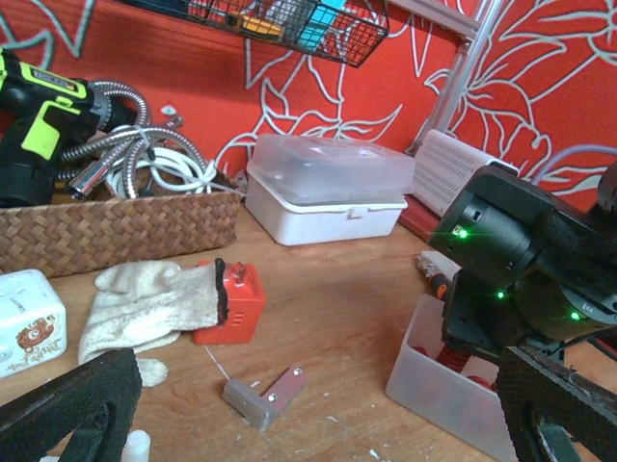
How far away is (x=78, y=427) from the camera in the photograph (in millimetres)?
76

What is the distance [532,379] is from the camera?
3.14 inches

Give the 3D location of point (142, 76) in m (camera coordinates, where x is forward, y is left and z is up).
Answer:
(0.518, 0.240, 0.221)

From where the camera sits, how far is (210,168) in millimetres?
496

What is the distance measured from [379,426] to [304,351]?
0.10 meters

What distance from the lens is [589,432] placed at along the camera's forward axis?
0.06m

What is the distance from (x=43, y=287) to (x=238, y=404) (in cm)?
18.3

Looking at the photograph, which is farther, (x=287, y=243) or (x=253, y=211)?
(x=253, y=211)

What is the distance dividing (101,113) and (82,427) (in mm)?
473

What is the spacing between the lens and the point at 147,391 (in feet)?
1.01

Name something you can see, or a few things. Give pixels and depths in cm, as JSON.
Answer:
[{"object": "bin", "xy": [434, 384], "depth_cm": 33.7}, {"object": "red block", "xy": [232, 303], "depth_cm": 34.6}, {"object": "white glove", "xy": [144, 303], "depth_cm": 33.4}, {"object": "small metal angle bracket", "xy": [253, 403], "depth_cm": 30.2}]

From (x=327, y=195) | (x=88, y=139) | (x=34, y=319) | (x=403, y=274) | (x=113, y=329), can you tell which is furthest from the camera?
(x=403, y=274)

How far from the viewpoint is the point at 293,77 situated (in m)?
0.64

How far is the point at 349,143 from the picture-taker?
0.66m

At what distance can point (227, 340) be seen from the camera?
1.218 ft

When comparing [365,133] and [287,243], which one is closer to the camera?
[287,243]

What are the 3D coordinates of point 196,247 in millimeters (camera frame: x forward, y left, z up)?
(470, 149, -15)

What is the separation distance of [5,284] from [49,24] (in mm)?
334
